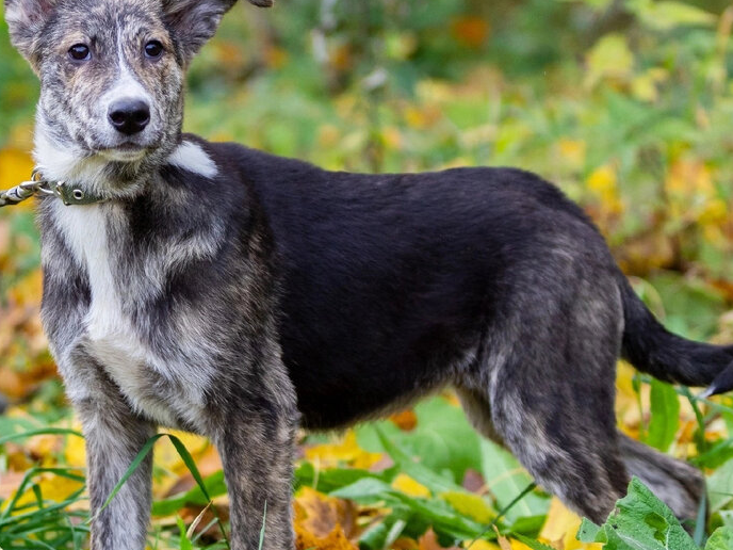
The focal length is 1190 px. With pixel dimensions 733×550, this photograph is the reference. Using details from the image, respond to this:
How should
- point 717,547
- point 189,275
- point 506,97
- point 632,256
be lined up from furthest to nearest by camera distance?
point 506,97
point 632,256
point 189,275
point 717,547

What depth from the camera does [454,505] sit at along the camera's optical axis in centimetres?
357

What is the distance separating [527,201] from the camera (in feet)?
10.9

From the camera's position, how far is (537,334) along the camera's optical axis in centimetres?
317

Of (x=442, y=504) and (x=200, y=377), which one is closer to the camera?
(x=200, y=377)

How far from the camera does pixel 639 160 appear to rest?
5537mm

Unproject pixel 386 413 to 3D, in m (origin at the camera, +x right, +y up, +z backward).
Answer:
(0.05, -0.38, -3.32)

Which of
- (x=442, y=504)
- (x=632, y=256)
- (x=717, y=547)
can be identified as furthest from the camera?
(x=632, y=256)

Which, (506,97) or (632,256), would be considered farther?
(506,97)

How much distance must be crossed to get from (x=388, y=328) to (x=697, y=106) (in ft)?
10.2

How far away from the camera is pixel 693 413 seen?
168 inches

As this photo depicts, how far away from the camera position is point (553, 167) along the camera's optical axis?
18.8 ft

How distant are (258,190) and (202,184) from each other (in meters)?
0.21

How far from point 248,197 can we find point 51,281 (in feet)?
1.82

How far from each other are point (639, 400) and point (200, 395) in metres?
1.63

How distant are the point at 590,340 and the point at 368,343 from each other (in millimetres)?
590

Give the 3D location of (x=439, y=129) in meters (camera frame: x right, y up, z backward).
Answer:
(0.46, 0.91, -7.54)

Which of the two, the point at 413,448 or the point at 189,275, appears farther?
the point at 413,448

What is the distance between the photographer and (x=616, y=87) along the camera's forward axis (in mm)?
7339

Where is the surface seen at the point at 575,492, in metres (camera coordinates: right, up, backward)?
(0.55, -0.57, -3.18)

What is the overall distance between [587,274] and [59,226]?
140cm

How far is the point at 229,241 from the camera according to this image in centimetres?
300

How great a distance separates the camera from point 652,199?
555 cm
